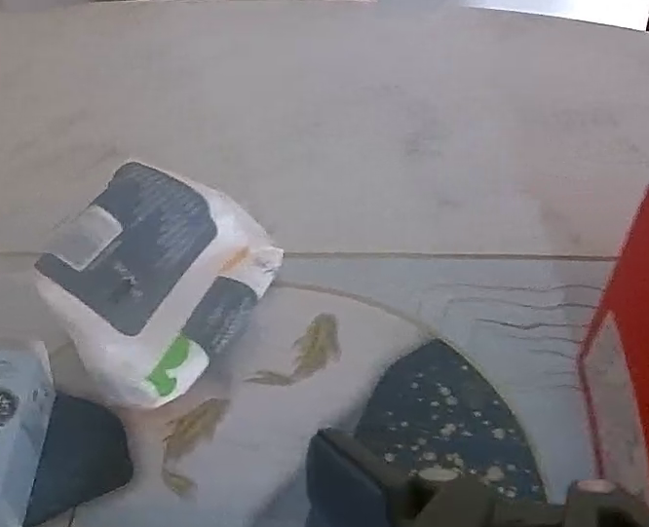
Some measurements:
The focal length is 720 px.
Find the distance between the light-blue carton at (2, 436) and the camera. In cm, please. Round it. 26 centimeters.
How far does the spot at pixel (218, 486) lie from the point of view of this shot, in cm? Round it. 29 centimeters.
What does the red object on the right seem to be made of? Cardboard or stiff paper
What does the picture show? A white and grey package lies on a pale surface with leaf designs, between a light-blue item on the left and a red item on the right, with dark gripper parts at the bottom.
In this picture, how far from the camera is the spot at pixel (430, 24), in cm? Round it. 57 centimeters.
